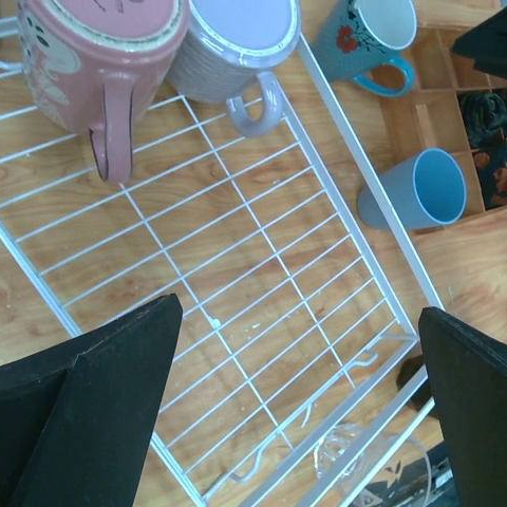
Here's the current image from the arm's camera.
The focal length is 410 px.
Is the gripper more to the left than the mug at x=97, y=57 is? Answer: Nope
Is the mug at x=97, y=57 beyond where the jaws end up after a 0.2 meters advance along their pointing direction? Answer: Nope
